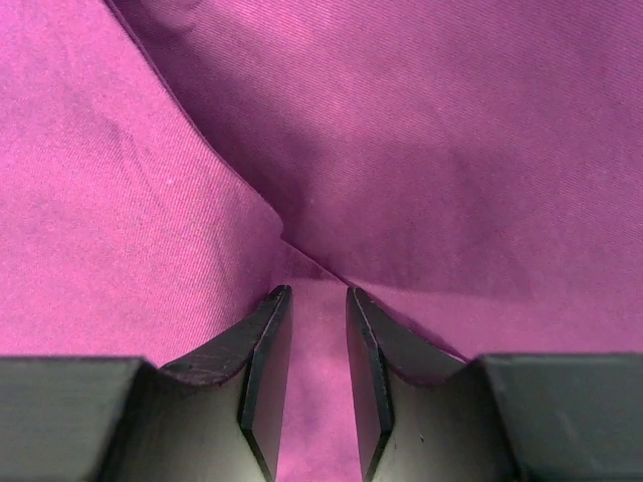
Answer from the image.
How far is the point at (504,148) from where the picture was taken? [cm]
12.8 centimetres
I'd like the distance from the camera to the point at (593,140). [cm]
12.3 centimetres
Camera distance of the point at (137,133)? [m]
0.105 metres
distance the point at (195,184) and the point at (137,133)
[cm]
2.1 centimetres
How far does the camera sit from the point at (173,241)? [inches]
4.4 inches
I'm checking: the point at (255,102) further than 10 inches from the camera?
No
